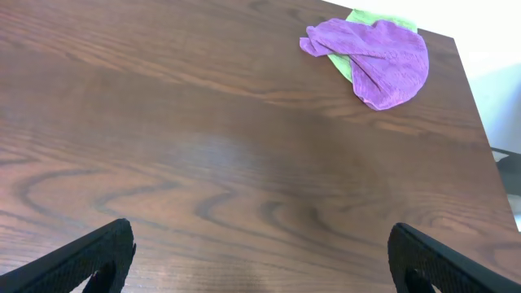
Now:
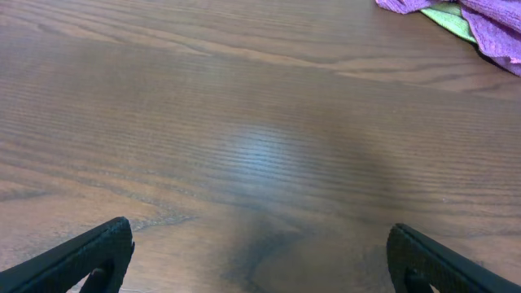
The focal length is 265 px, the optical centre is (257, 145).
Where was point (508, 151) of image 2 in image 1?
[348, 154]
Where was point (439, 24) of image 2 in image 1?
[336, 66]
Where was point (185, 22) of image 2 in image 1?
[168, 56]
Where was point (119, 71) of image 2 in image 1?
[127, 93]
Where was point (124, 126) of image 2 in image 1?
[135, 132]
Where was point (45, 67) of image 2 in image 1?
[77, 89]
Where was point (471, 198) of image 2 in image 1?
[321, 179]
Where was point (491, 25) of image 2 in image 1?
[363, 73]
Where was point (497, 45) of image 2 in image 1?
[363, 87]
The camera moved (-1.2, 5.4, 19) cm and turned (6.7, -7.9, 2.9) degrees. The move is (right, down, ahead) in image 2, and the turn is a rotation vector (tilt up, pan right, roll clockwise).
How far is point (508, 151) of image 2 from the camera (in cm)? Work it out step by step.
In image 1: (348, 154)
Lens distortion: small
Corrected for the turn = (348, 154) rotated by (-6.7, 7.9, -2.9) degrees = (394, 181)
Parallax in x = 394 - 508 = -114 px
Pixels from centre = 394 - 257 = 137 px
Depth = (focal length * move right - pixels from centre * move ahead) / parallax = (265 * (-1.2) - 137 * 19) / (-114) = (-318 - 2603) / (-114) = -2921 / (-114) = 25.6 cm
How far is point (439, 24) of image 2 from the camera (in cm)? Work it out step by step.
In image 1: (336, 66)
Lens distortion: small
Corrected for the turn = (336, 66) rotated by (-6.7, 7.9, -2.9) degrees = (371, 91)
Parallax in x = 371 - 439 = -68 px
Pixels from centre = 371 - 257 = 114 px
Depth = (focal length * move right - pixels from centre * move ahead) / parallax = (265 * (-1.2) - 114 * 19) / (-68) = (-318 - 2166) / (-68) = -2484 / (-68) = 36.5 cm
